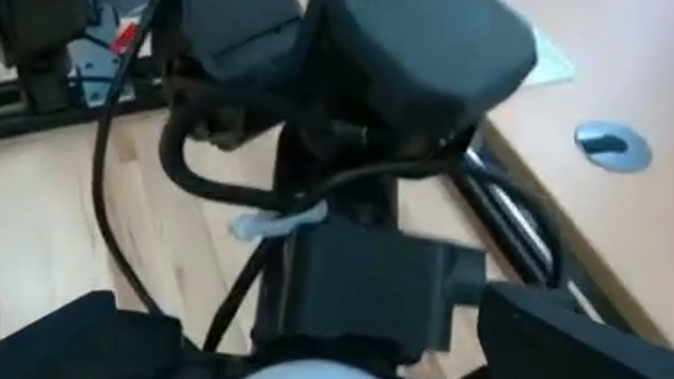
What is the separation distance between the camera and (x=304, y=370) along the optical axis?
13.5cm

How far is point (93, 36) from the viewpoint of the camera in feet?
2.058

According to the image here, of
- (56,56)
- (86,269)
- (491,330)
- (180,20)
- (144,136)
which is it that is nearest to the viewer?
(491,330)

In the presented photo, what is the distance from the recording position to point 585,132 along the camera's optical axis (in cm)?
66.4

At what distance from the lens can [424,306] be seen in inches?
6.90

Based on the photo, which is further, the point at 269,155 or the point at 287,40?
the point at 269,155

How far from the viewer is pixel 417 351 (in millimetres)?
174

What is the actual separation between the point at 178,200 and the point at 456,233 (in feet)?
0.860

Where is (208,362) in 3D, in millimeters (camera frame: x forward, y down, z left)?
(200, 61, 45)

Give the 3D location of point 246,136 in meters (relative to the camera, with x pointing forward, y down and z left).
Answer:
(0.258, -0.023, 0.040)

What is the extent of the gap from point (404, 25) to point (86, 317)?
5.54 inches

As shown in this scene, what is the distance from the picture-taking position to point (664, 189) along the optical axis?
0.620 metres

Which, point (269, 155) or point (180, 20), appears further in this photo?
point (269, 155)

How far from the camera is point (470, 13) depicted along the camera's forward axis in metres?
0.204

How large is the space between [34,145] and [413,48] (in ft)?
1.691

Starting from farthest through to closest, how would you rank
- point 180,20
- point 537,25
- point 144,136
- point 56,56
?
point 537,25 → point 144,136 → point 56,56 → point 180,20

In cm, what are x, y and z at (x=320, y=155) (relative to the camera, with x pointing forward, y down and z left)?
(22.4, -1.3, 0.7)

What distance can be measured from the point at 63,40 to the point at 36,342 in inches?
20.29

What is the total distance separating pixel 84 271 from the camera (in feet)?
1.581

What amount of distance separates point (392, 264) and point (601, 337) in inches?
3.61

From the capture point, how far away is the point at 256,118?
0.240 metres

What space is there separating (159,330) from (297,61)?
11.1 centimetres

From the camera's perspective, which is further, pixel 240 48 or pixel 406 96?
pixel 240 48
